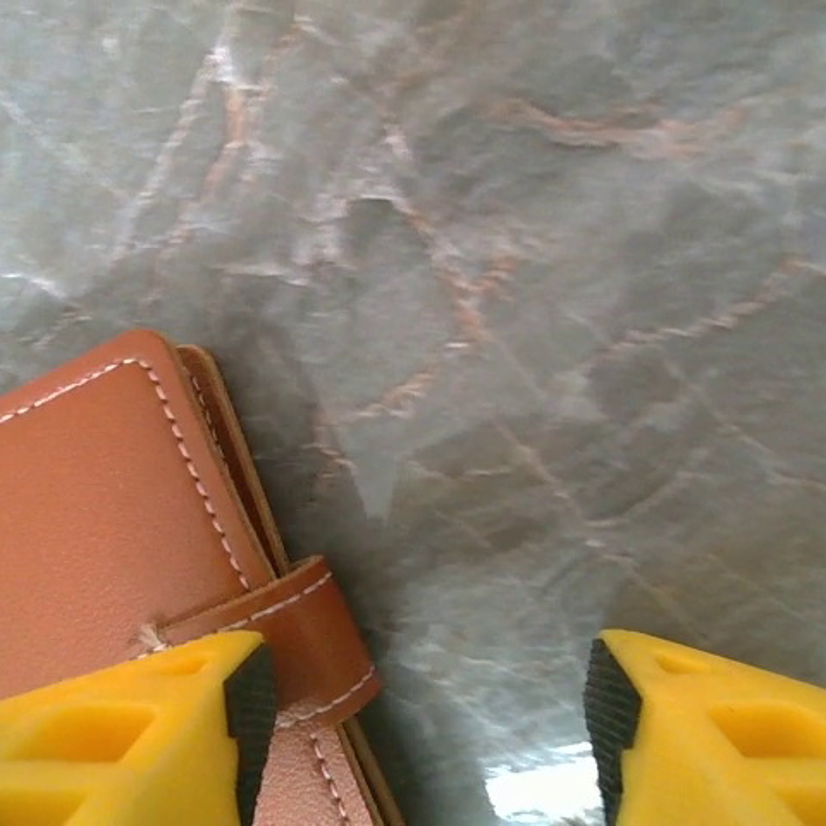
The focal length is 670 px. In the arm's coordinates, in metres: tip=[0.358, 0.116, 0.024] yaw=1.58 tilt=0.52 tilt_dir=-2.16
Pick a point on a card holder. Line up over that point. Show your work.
Card holder: pixel (42, 517)
Going straight down, the gripper lands at: (455, 630)
Offset right in the image ≈ -0.061 m
Offset up in the image ≈ 0.017 m
Image right, in the arm's axes = (cos(yaw), sin(yaw)) = (cos(1.58), sin(1.58)) = (-0.009, 1.000)
Image up, in the arm's axes = (-sin(yaw), cos(yaw)) = (-1.000, -0.009)
Move = offset right · image right + offset up · image up = -0.061 · (-0.009, 1.000) + 0.017 · (-1.000, -0.009) = (-0.016, -0.061) m
Target = tip + move = (0.358, 0.116) + (-0.016, -0.061) = (0.342, 0.055) m
Distance to move = √((-0.016)² + (-0.061)²) = 0.063 m
Lined up before the move (within 0.02 m)? 0.063 ≥ 0.02, so no
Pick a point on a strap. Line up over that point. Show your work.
Strap: pixel (283, 628)
Going straight down, the gripper lands at: (455, 630)
Offset right in the image ≈ -0.020 m
Offset up in the image ≈ 0.004 m
Image right, in the arm's axes = (cos(yaw), sin(yaw)) = (cos(1.58), sin(1.58)) = (-0.009, 1.000)
Image up, in the arm's axes = (-sin(yaw), cos(yaw)) = (-1.000, -0.009)
Move = offset right · image right + offset up · image up = -0.020 · (-0.009, 1.000) + 0.004 · (-1.000, -0.009) = (-0.004, -0.020) m
Target = tip + move = (0.358, 0.116) + (-0.004, -0.020) = (0.354, 0.096) m
Distance to move = √((-0.004)² + (-0.020)²) = 0.02040 m
Lined up before the move (within 0.02 m)? 0.02040 ≥ 0.02, so no
